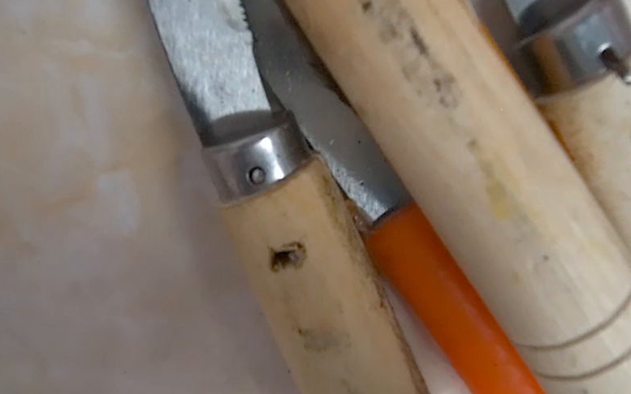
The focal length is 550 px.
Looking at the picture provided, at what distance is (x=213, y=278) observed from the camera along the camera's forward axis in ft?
0.36

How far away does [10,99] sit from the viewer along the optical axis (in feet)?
0.32

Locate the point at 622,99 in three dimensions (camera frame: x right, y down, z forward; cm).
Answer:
(4.6, -1.4, 8.3)

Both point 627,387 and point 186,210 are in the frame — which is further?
point 186,210

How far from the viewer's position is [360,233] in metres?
0.10

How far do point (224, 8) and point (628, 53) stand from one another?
0.06 m

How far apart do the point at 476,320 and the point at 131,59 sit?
0.08 m

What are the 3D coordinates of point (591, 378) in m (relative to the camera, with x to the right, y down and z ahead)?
(0.042, 0.026, 0.083)

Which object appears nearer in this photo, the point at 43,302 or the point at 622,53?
the point at 622,53

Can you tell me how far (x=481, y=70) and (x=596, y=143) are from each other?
0.02 meters

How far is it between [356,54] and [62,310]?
7.6cm

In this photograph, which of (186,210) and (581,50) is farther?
(186,210)

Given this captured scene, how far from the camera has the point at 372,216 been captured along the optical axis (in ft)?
0.34

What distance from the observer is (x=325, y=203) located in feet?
0.30

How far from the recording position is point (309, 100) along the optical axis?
0.326 feet

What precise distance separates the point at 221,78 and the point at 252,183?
17mm

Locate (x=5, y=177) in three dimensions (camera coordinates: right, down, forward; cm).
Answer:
(-5.8, -0.3, 10.1)

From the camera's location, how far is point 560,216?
0.08 m

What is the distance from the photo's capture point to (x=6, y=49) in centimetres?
9.4

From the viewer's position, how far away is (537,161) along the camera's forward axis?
0.08 m
